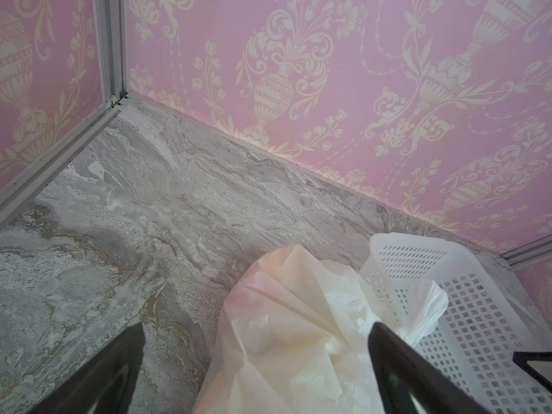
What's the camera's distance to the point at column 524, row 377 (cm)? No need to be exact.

about 38 centimeters

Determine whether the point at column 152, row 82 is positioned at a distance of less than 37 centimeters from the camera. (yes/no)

no

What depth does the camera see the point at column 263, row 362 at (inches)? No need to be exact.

about 8 inches

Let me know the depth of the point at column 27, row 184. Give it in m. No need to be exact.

about 0.30 meters

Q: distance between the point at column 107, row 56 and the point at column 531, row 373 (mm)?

about 851 millimeters

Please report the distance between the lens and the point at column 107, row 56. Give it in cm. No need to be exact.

about 42 centimeters

